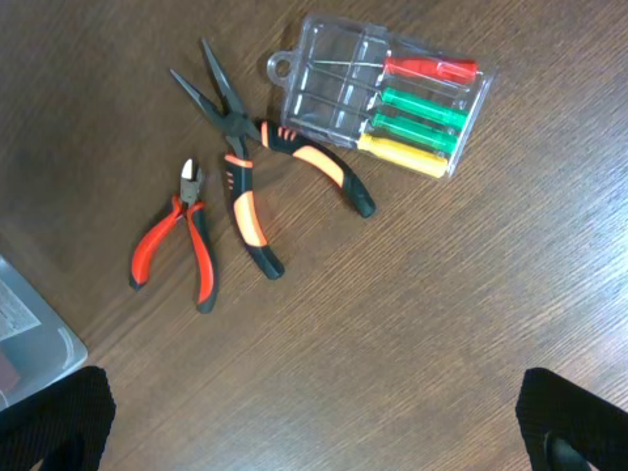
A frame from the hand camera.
Checking pixel (x=406, y=258) against pixel (x=220, y=351), the one with less depth is pixel (x=406, y=258).
Checking pixel (x=622, y=271) against pixel (x=202, y=312), the one with less depth is pixel (x=622, y=271).
A straight line from pixel (x=622, y=271) to pixel (x=406, y=258) would be 130 mm long.
Seen from the camera, pixel (x=374, y=365) lies at a depth of 305 mm.
